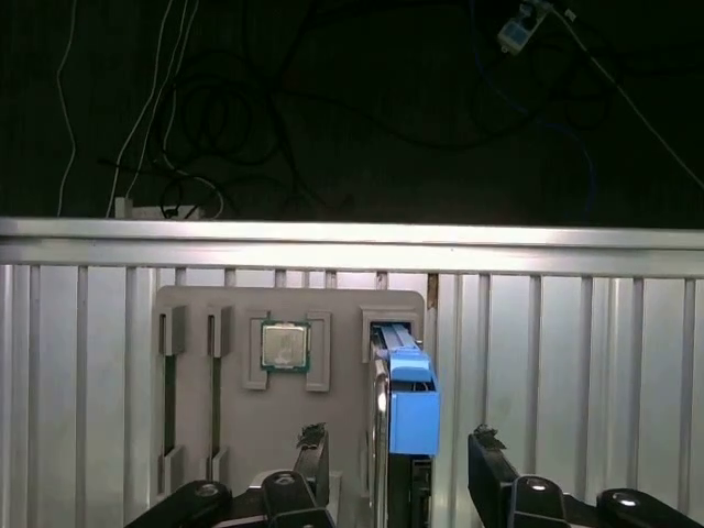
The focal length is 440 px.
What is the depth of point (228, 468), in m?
0.34
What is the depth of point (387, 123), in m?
1.16
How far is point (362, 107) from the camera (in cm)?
116.3
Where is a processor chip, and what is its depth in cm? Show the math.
Pixel: (284, 340)
Endpoints: (284, 369), (286, 322)
Size in pixels = sqrt((286 - 284)^2 + (369 - 322)^2) = 47 px
Actual size ≈ 3.5 cm
Depth = focal length * actual size / size in pixels = 440 * 3.5 / 47 = 32.8 cm
